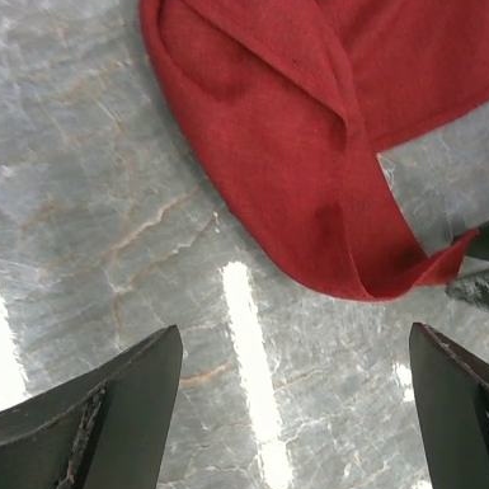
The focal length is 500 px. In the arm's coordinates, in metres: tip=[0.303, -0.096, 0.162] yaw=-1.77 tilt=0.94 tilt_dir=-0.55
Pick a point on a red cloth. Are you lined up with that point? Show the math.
Red cloth: pixel (296, 71)
Going straight down, the gripper lands at: (185, 302)
Offset right in the picture ≈ 0.058 m
Offset up in the picture ≈ 0.131 m
Picture right, in the arm's axes = (cos(yaw), sin(yaw)) = (cos(-1.77), sin(-1.77)) = (-0.198, -0.980)
Picture up, in the arm's axes = (-sin(yaw), cos(yaw)) = (0.980, -0.198)
Move = offset right · picture right + offset up · picture up = 0.058 · (-0.198, -0.980) + 0.131 · (0.980, -0.198) = (0.117, -0.083) m
New position = tip + move = (0.303, -0.096) + (0.117, -0.083) = (0.420, -0.179) m
Distance to move = √(0.117² + (-0.083)²) = 0.143 m
Lined up (within 0.02 m)? 0.143 ≥ 0.02, so no
